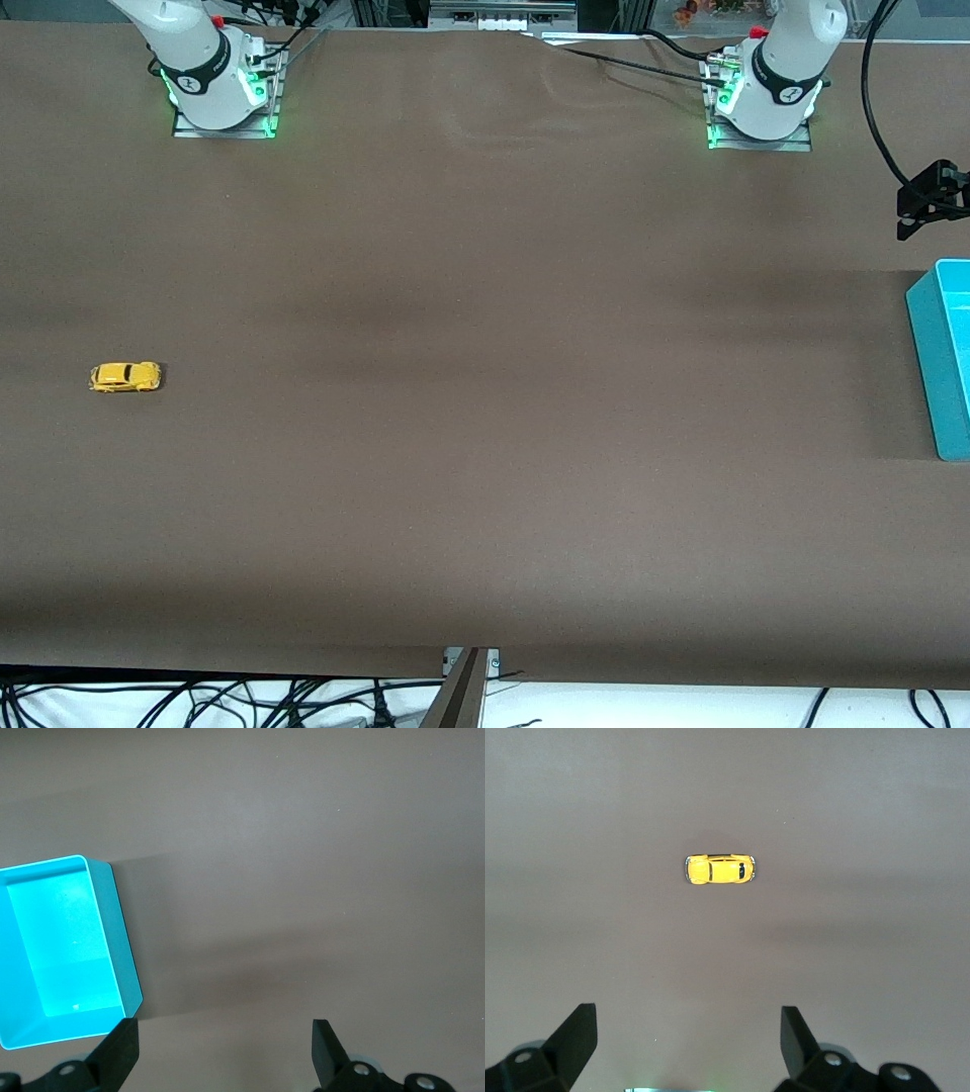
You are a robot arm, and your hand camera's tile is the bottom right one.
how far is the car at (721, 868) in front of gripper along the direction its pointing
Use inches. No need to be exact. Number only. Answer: 13
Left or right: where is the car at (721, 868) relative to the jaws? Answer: right
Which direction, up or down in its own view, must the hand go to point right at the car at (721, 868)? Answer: up
